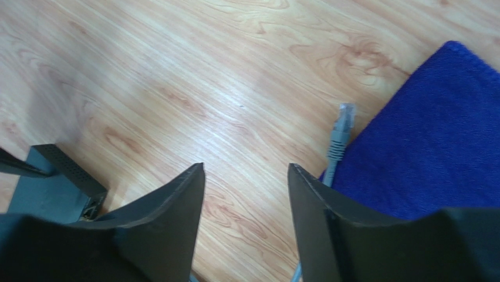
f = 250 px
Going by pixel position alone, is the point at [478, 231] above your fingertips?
no
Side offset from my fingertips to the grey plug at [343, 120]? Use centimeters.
right: 7.6 centimeters
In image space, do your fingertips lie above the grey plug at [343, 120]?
no
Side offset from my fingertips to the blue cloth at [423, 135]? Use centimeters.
right: 12.7 centimeters
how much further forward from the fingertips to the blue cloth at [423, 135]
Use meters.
around 0.036 meters
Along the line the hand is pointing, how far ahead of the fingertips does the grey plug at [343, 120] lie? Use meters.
around 0.057 meters
